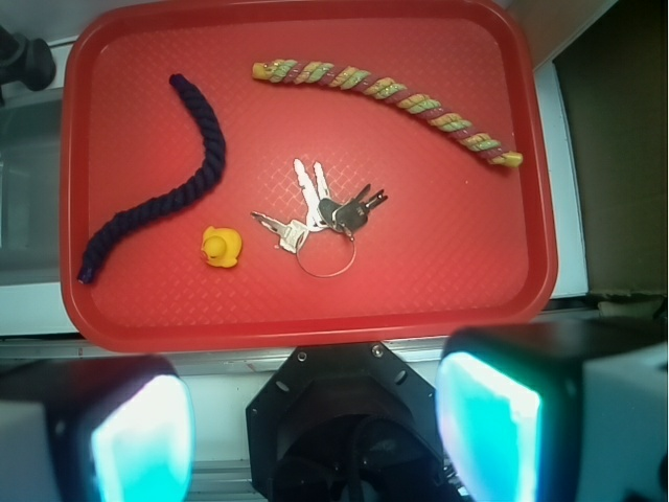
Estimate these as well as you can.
If the red tray located at (456, 251) had to be moved to sit on the centre marker, should it go right or left?
Left.
What sign is the yellow rubber duck's horizontal offset from centre if leftward counts as positive, positive or negative?
Positive.
